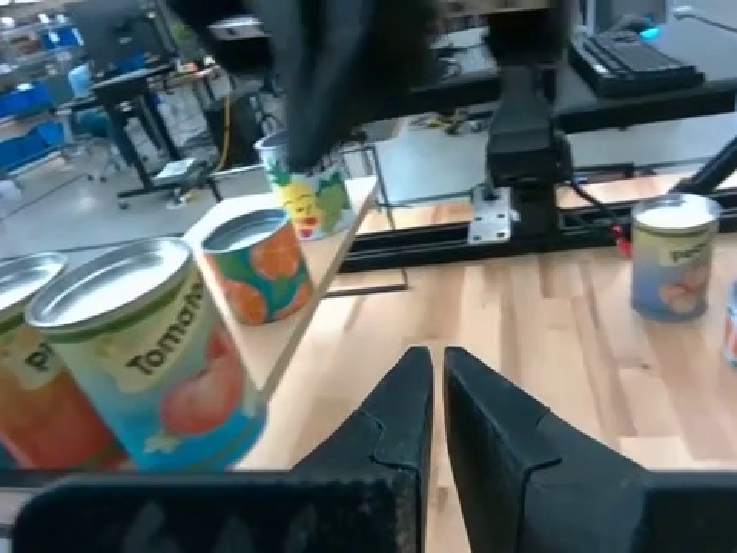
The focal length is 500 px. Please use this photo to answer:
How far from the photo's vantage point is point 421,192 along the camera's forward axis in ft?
9.93

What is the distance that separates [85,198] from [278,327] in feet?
15.98

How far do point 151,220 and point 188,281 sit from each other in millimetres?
3713

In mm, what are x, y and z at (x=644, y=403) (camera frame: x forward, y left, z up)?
(379, -217, -100)

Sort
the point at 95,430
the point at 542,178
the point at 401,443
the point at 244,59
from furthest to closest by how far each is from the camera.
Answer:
the point at 542,178 → the point at 244,59 → the point at 95,430 → the point at 401,443

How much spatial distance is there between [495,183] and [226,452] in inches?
17.80

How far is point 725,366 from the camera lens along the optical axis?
0.39m

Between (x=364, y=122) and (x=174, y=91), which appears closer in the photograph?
(x=364, y=122)

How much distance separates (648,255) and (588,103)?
20.81 inches

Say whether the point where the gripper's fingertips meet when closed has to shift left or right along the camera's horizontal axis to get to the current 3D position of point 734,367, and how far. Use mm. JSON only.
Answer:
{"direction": "right", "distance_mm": 280}

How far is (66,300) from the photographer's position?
20.7 cm

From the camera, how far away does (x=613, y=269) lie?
0.53 metres

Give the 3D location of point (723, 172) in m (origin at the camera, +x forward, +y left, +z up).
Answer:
(0.503, -0.374, 0.109)

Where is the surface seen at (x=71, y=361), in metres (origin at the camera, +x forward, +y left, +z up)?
(0.193, 0.113, -0.032)

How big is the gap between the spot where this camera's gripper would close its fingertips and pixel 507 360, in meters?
0.37

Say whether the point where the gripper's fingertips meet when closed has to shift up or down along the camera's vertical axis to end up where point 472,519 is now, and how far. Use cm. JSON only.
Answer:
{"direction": "down", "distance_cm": 1.9}

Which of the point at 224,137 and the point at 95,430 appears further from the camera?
the point at 224,137

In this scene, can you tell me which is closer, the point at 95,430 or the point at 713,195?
the point at 95,430

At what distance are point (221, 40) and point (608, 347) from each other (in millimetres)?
390

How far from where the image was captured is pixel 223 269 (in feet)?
1.05

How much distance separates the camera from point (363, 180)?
1.721 ft

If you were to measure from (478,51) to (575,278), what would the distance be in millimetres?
666

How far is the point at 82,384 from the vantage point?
0.20 meters

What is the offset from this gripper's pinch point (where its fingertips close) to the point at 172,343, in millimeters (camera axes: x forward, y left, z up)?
(93, 93, -7)

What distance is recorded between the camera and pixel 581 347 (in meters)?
0.45

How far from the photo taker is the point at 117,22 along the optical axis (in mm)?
3727

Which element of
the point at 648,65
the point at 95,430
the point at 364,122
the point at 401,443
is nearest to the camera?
the point at 401,443
